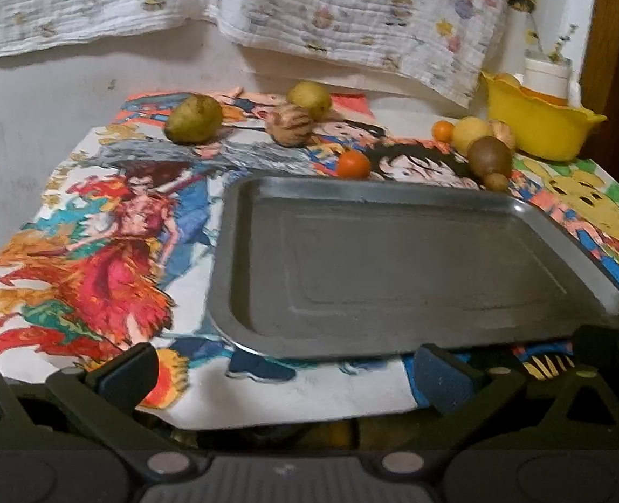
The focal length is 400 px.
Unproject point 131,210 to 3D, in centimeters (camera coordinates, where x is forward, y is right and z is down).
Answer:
(29.5, -14.2, -3.3)

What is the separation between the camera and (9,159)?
55.7 centimetres

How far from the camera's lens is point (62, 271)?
0.230 meters

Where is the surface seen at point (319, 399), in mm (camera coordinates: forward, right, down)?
(181, 5, 70)

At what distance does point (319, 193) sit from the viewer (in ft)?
1.137

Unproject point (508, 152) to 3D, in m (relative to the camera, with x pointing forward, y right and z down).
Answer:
(0.423, 0.238, -0.116)

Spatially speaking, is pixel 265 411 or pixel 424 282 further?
pixel 424 282

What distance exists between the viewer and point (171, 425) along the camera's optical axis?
0.536 feet

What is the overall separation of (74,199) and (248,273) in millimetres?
171

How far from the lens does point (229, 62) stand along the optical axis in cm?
55.4

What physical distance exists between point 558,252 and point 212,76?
52.5cm

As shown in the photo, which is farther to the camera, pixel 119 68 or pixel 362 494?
pixel 119 68

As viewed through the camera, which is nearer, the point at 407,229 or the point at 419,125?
the point at 407,229

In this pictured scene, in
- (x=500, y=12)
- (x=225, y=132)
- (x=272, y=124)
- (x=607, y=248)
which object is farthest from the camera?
(x=500, y=12)

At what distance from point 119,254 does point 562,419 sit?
0.265m

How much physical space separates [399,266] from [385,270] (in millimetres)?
13

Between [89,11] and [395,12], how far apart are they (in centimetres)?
46.2

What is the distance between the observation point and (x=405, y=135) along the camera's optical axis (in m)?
0.546

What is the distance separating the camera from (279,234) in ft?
0.954

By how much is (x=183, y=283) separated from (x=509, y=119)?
535 millimetres

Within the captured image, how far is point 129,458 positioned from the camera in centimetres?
5.7

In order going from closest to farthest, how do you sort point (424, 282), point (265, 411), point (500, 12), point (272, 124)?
point (265, 411) < point (424, 282) < point (272, 124) < point (500, 12)

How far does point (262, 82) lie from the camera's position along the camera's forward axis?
0.580 m
